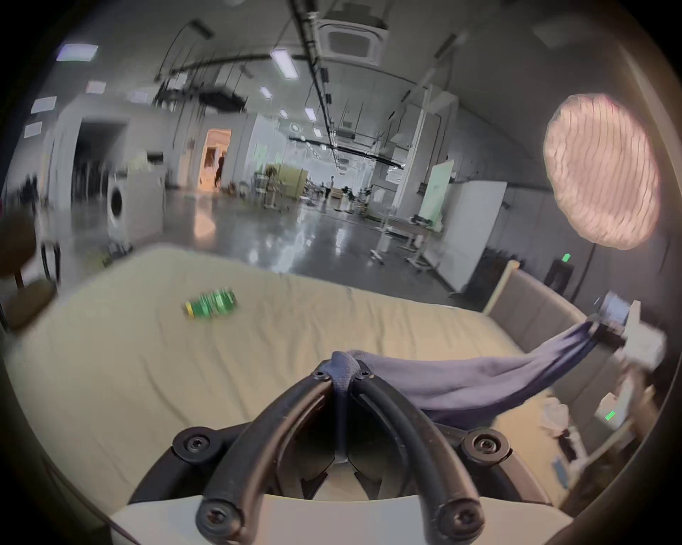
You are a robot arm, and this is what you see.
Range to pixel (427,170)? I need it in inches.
About 202.9 inches

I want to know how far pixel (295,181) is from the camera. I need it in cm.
About 602.7 centimeters

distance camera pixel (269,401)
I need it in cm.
About 34.5 centimeters

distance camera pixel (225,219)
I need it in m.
About 3.319 meters

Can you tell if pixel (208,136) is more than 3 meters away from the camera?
Yes

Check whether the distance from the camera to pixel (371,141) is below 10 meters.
Yes

